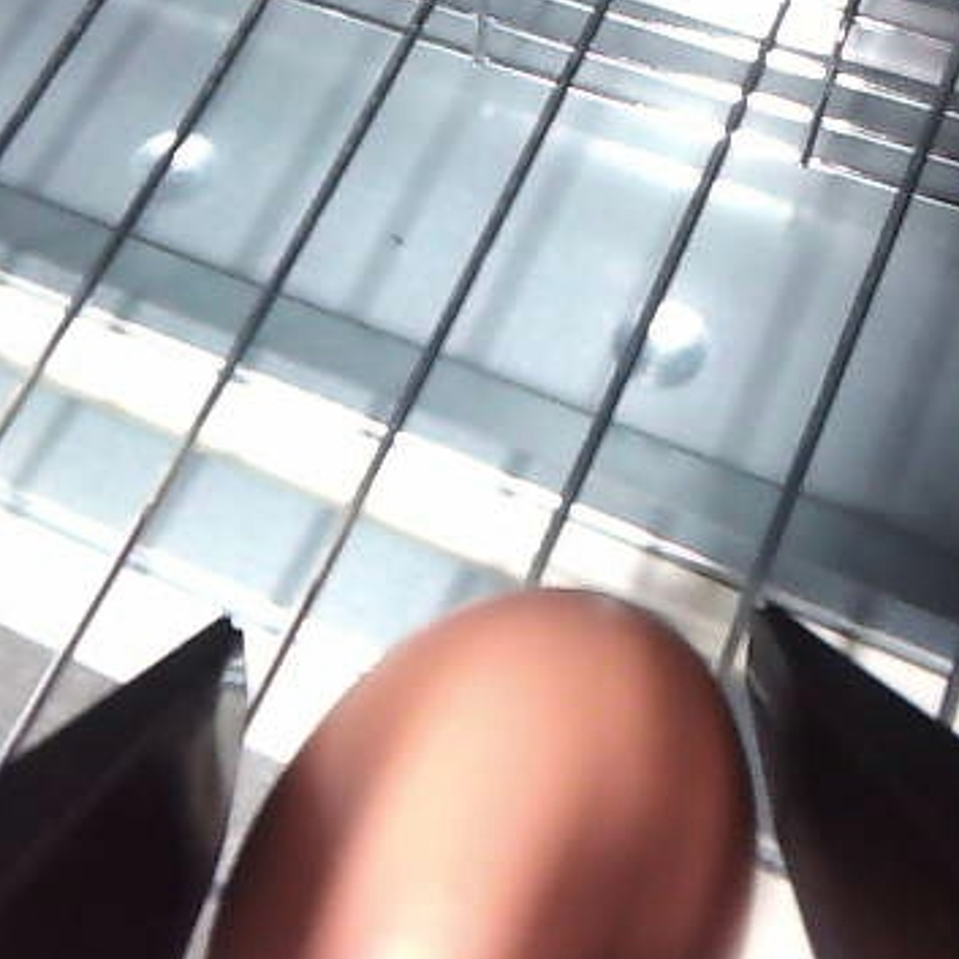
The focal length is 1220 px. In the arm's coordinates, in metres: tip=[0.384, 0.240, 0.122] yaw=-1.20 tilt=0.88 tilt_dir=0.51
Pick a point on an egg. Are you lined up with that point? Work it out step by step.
Egg: pixel (487, 835)
Spot straight below the gripper: (504, 651)
Offset right in the picture ≈ 0.002 m
Offset up in the picture ≈ -0.020 m
Picture right, in the arm's axes = (cos(yaw), sin(yaw)) = (cos(-1.20), sin(-1.20)) = (0.362, -0.932)
Picture up, in the arm's axes = (-sin(yaw), cos(yaw)) = (0.932, 0.362)
Move = offset right × picture right + offset up × picture up = 0.002 × (0.362, -0.932) + (-0.020) × (0.932, 0.362) = (-0.018, -0.009) m
New position = tip + move = (0.384, 0.240) + (-0.018, -0.009) = (0.366, 0.231) m
Length of the move = √((-0.018)² + (-0.009)²) = 0.02012 m
Lined up (within 0.02 m)? 0.02012 ≥ 0.02, so no
